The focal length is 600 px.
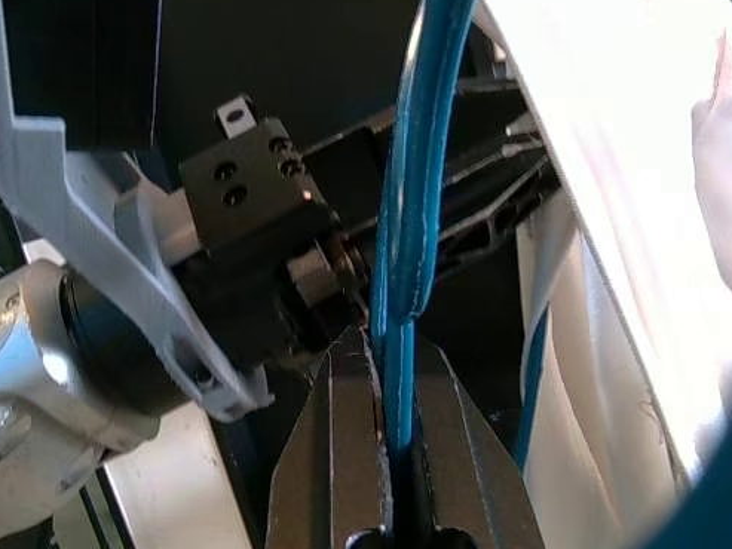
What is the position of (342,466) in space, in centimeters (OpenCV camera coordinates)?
(-0.3, 2.2, 6.9)

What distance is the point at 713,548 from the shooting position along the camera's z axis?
3.21 inches

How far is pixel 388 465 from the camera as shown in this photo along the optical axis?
0.07m

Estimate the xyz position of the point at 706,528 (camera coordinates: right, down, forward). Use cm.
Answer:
(4.6, 3.5, 8.4)

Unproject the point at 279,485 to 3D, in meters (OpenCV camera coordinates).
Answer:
(-0.010, 0.025, 0.070)

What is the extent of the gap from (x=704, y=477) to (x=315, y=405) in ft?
0.21

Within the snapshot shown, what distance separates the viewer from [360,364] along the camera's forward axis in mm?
84

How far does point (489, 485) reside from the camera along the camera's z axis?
71mm

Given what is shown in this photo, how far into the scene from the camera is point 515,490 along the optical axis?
73 mm

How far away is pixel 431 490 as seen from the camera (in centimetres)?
6.9

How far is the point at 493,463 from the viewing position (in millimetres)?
73

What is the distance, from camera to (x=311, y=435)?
7.4cm

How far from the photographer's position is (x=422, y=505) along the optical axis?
2.71 inches
